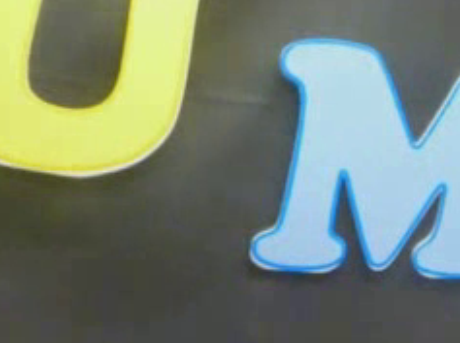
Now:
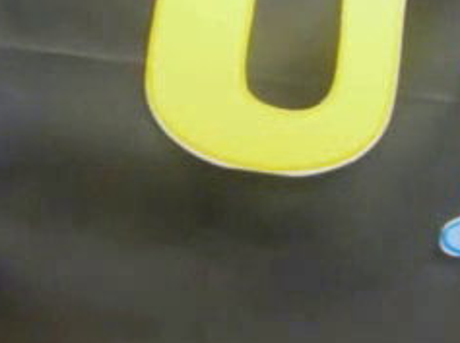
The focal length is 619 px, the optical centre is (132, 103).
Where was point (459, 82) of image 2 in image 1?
[269, 82]
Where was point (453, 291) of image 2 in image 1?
[268, 307]
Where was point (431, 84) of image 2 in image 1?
[242, 85]
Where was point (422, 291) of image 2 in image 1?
[232, 305]
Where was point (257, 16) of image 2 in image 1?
[43, 13]
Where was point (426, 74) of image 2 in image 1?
[236, 74]
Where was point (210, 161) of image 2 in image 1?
out of view
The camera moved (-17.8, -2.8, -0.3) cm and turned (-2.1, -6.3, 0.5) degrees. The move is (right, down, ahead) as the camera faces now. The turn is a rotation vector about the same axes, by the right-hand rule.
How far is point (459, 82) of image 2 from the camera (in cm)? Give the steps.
Same point in image 1: (269, 82)
Lens distortion: too large to triangulate
Depth by eye: about 71.8 cm
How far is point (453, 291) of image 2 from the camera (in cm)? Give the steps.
Same point in image 1: (268, 307)
Lens distortion: too large to triangulate
Depth by eye: about 70.0 cm
